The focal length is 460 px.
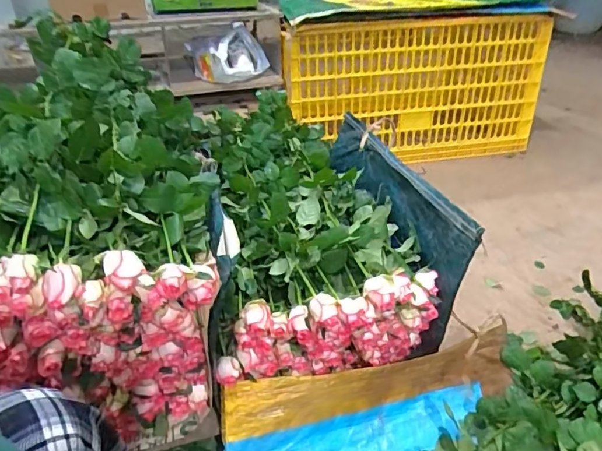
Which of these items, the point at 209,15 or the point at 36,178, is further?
the point at 209,15

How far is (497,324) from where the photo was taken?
2.898 feet

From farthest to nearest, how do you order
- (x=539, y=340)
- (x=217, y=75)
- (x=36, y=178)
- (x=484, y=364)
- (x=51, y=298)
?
(x=217, y=75) → (x=539, y=340) → (x=484, y=364) → (x=36, y=178) → (x=51, y=298)

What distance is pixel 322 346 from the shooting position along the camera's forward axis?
748mm

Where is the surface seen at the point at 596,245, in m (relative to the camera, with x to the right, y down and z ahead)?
(0.899, 0.059, 1.394)

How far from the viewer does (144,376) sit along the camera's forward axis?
0.673m

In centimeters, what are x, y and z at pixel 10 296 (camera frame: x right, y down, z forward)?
(-33.9, 8.3, 53.5)

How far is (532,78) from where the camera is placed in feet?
6.288

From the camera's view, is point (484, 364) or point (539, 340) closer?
point (484, 364)

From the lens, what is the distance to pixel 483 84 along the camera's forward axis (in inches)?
75.20

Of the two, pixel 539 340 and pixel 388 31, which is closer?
pixel 539 340

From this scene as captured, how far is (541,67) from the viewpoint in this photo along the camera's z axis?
1883 millimetres

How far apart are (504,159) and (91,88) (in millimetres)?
1751

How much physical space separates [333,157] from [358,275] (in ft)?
1.476

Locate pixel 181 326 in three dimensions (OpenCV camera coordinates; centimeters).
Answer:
(-16.8, 14.3, 64.6)

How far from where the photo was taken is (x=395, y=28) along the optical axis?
1771 millimetres

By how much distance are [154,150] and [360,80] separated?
4.099 feet

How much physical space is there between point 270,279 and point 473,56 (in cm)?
150.4

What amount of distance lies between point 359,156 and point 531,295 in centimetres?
58.6

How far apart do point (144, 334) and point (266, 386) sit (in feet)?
0.707

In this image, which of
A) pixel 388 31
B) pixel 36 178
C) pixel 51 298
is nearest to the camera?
pixel 51 298

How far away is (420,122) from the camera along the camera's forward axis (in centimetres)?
191.3

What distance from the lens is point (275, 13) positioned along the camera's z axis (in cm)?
159.5
